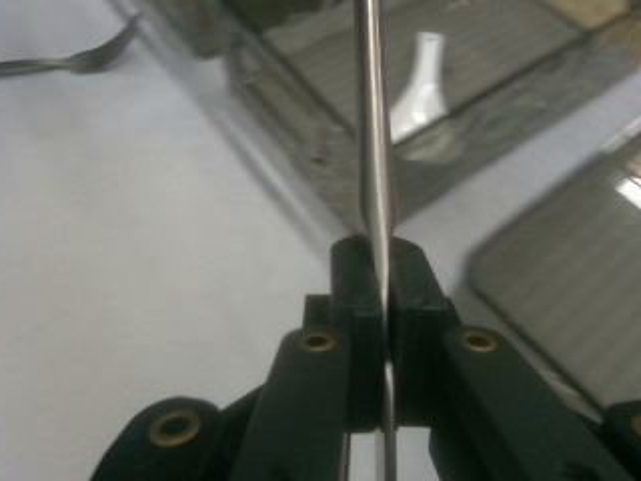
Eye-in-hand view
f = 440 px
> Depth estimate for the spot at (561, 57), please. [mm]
Roughly 198 millimeters
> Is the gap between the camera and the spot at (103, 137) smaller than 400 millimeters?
Yep
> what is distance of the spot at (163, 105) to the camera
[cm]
Roughly 28.4 centimeters
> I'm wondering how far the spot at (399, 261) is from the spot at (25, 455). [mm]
Roughly 193 millimeters
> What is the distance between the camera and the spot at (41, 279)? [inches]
Roughly 8.9 inches
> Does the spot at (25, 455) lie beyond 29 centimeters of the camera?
Nope
